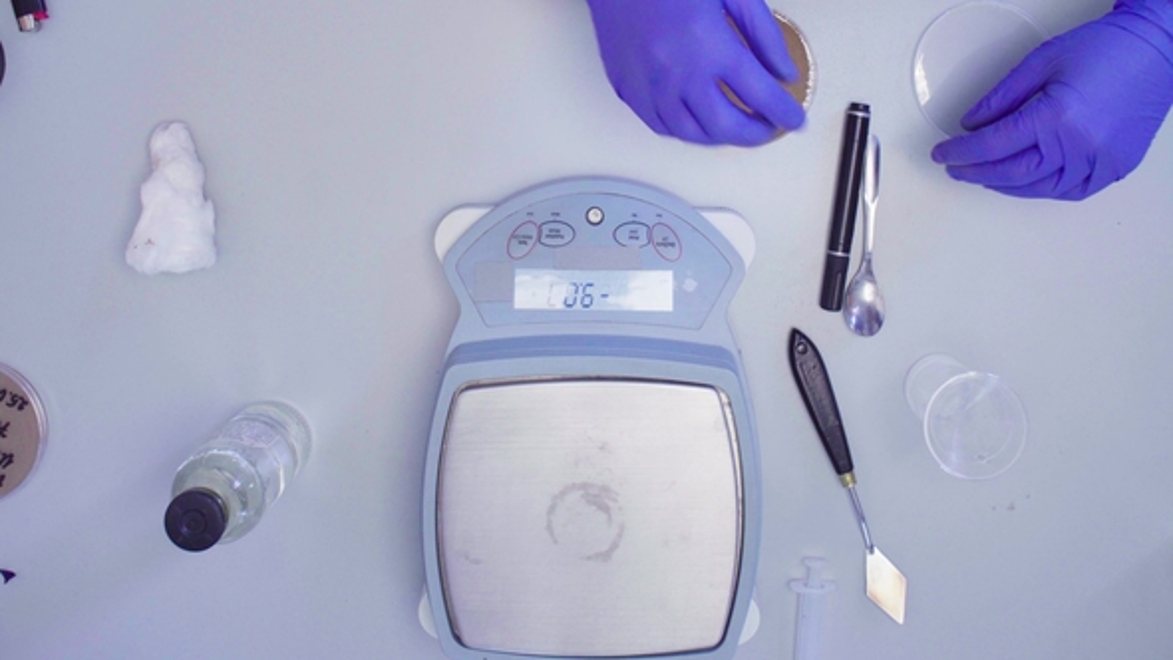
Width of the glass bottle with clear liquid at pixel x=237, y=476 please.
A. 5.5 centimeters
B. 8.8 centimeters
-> A
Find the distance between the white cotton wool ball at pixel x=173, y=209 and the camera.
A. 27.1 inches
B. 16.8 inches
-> A
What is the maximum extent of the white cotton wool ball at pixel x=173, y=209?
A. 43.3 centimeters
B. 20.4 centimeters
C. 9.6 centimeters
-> C
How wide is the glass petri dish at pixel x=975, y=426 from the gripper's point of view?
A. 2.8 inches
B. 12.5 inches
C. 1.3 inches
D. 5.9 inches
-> A
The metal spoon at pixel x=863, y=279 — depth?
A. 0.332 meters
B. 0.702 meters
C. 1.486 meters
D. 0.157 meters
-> B
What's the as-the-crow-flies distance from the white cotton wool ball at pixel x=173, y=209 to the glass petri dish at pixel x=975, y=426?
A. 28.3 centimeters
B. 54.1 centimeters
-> B
